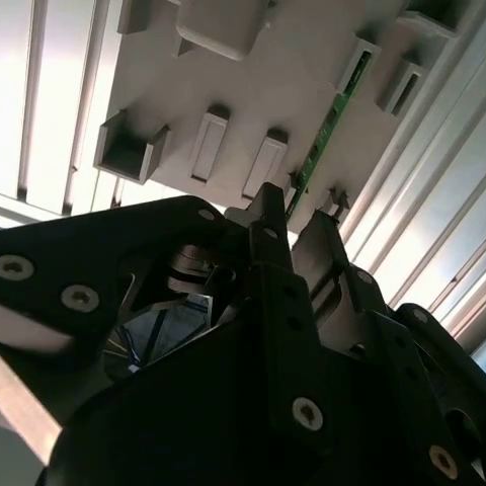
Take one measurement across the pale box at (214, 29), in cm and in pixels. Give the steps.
Physical size: about 3.1 cm
Opposite edges: (177, 29), (259, 29)
Size in the image = 259 - 177 = 82 px
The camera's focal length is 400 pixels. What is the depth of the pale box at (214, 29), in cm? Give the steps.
Depth = focal length * physical size / size in the image = 400 * 3.1 / 82 = 15.1 cm
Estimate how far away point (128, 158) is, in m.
0.30
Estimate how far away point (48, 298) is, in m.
0.07
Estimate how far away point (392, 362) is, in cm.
8.5
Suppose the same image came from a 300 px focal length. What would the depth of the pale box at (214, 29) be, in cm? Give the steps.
Depth = focal length * physical size / size in the image = 300 * 3.1 / 82 = 11.3 cm
